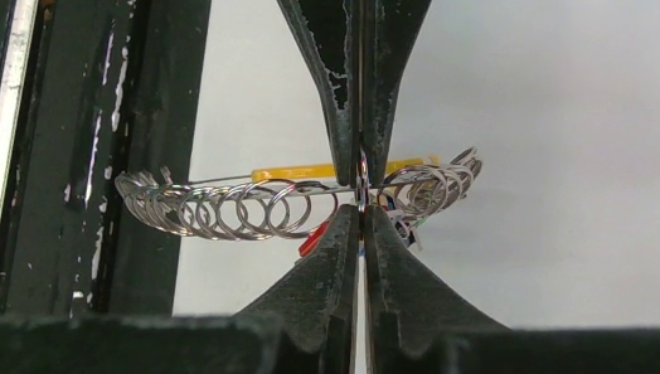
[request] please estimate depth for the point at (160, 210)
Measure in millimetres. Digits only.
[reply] 203
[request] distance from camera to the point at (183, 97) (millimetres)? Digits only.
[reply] 317
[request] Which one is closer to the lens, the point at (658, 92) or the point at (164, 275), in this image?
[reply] point at (164, 275)
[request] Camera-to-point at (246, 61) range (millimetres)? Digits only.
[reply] 324
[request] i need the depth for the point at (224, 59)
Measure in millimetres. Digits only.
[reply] 322
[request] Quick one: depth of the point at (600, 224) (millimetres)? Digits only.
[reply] 377
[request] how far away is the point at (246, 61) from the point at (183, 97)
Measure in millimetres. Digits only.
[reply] 43
